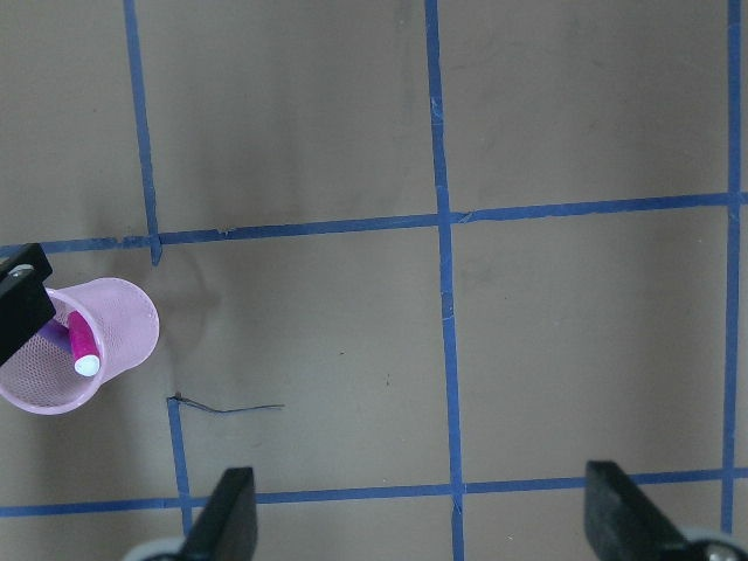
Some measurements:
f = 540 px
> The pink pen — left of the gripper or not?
yes
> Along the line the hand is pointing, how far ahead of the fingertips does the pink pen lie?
21.2 cm
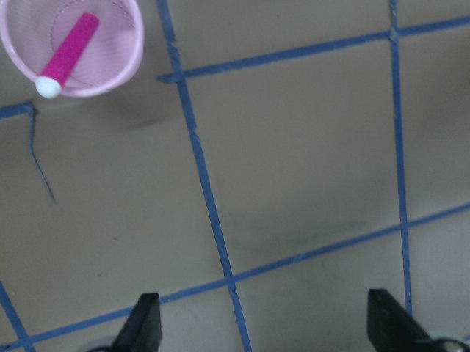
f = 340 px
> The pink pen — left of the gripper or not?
yes
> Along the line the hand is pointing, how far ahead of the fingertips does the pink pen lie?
8.1 cm
